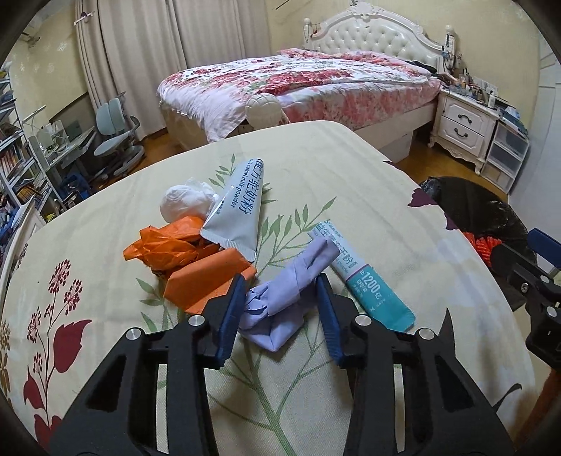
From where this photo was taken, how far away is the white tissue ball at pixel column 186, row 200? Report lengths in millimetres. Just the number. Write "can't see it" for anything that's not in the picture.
156
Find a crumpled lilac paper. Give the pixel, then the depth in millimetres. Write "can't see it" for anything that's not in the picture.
column 291, row 295, 109 mm
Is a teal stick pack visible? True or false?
True
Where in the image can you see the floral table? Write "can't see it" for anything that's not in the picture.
column 333, row 168
